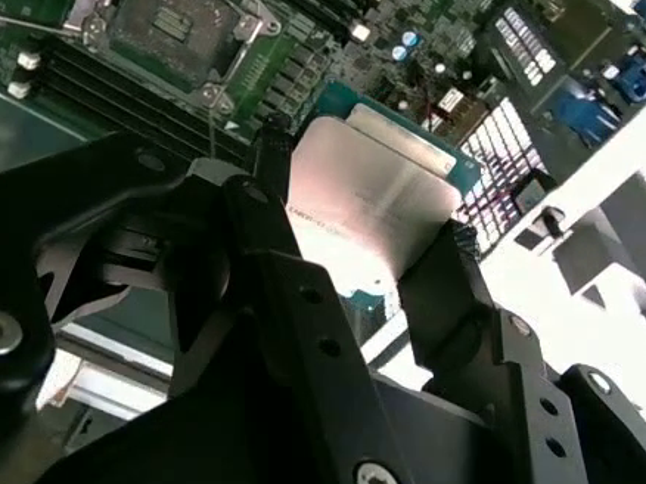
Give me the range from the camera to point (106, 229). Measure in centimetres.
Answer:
~9.7 centimeters
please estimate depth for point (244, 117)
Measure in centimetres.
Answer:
~35.3 centimeters
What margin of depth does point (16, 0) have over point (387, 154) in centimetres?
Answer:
~18.0 centimeters
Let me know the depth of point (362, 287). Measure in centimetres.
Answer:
~15.6 centimeters
